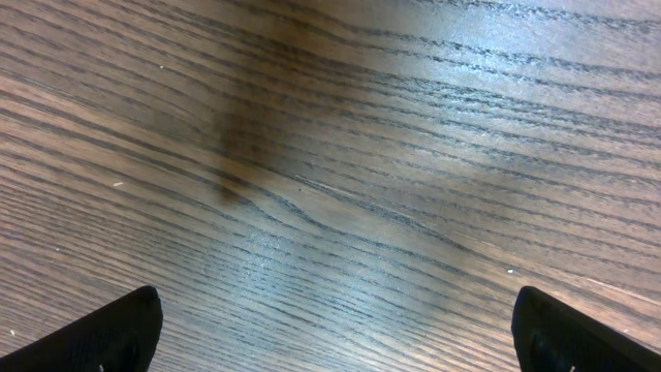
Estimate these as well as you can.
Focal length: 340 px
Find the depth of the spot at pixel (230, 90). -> 10.6 cm
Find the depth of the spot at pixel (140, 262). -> 13.3 cm
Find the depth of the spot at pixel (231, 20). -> 9.9 cm
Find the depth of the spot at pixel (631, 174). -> 10.5 cm
